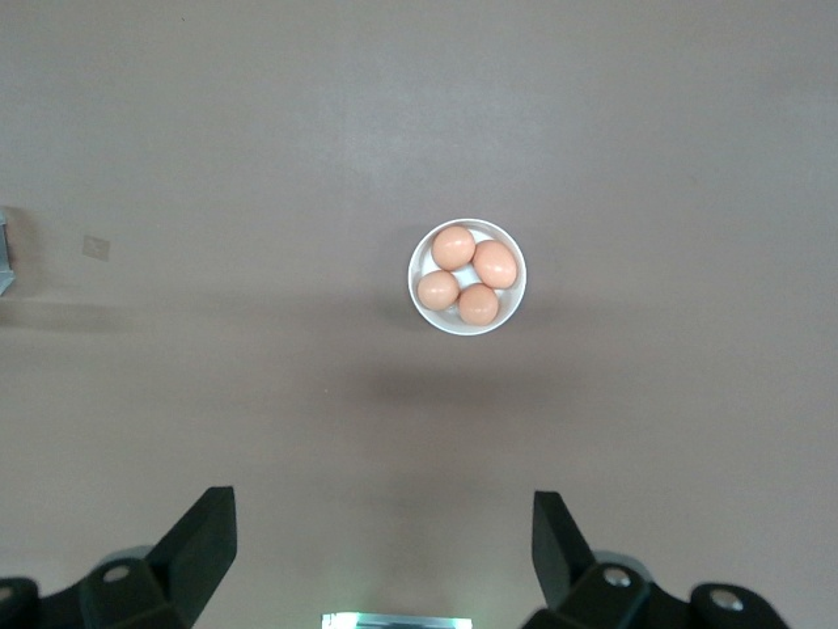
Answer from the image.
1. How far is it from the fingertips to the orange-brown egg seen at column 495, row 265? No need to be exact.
0.38m.
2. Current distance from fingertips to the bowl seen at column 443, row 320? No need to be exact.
0.38m.
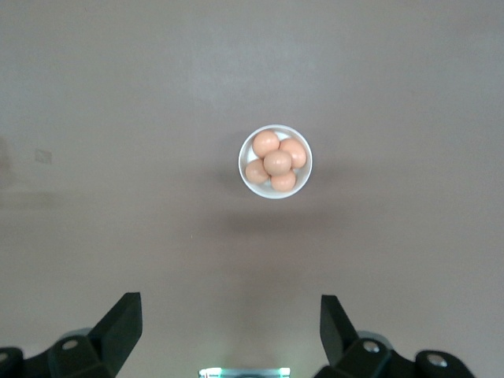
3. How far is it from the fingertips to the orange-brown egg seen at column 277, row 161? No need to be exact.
0.35m.
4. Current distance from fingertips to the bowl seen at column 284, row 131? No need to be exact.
0.39m.
